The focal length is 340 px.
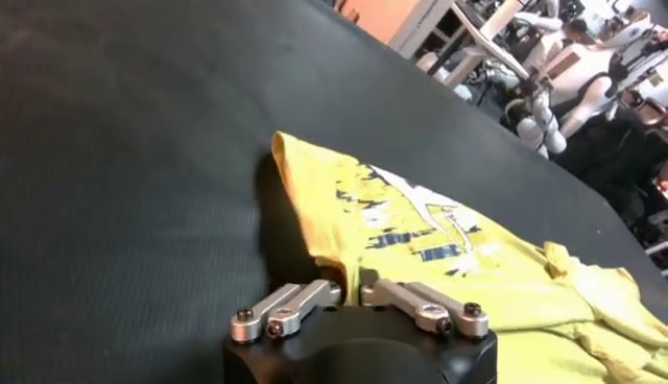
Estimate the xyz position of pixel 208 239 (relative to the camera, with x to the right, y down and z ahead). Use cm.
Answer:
(-7.4, 2.7, 19.9)

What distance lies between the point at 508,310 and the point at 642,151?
324.8 cm

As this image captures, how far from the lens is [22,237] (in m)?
0.15

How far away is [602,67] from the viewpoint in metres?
1.83

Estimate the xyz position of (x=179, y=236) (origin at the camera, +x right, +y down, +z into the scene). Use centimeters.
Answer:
(-8.6, 2.4, 19.0)

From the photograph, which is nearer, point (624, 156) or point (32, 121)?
point (32, 121)

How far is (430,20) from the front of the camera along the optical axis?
1.17 metres

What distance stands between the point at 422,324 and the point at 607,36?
234.8cm

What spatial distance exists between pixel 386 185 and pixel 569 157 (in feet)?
10.64

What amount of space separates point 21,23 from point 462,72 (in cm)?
164.8

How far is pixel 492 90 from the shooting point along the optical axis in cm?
424.6

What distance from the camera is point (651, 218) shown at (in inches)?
125.36

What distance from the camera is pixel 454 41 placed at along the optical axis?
7.614 ft

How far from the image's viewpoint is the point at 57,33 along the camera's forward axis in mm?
221

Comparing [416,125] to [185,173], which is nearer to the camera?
[185,173]

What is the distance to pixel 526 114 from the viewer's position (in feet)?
6.95

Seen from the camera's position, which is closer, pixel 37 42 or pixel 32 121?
pixel 32 121

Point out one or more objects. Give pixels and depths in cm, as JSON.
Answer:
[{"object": "yellow fabric", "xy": [470, 271], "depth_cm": 28.4}]
